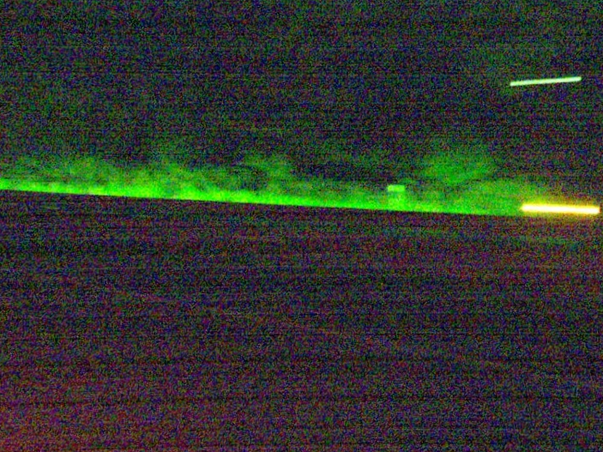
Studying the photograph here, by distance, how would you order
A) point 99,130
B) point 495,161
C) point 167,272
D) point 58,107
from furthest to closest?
1. point 58,107
2. point 99,130
3. point 495,161
4. point 167,272

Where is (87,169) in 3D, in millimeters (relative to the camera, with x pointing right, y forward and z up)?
(-13385, 56897, 3635)

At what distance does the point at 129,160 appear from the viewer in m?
59.2

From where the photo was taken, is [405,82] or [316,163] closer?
[316,163]

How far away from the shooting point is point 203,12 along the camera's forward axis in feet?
232

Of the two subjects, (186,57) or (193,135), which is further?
(186,57)

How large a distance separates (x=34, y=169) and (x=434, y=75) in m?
31.1

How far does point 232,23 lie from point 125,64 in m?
14.9

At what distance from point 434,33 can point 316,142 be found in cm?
875

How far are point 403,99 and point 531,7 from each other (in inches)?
753

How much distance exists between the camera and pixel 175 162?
52353 millimetres

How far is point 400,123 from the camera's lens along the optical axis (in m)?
59.6

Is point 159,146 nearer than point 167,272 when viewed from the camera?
No

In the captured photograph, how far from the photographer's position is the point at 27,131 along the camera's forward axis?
62525 millimetres

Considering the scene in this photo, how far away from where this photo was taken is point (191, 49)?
64.8m

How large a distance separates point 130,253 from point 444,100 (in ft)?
117

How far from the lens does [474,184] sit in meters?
33.7

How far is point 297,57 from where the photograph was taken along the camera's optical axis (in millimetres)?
62819

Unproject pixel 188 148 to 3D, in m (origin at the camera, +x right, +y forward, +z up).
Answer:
(-6.79, 53.84, 4.66)

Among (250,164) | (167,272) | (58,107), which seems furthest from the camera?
(58,107)

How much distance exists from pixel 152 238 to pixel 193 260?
1.91 feet

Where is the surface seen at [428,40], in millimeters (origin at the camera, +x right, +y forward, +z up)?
(6712, 44189, 9503)

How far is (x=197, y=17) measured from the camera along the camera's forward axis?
223ft
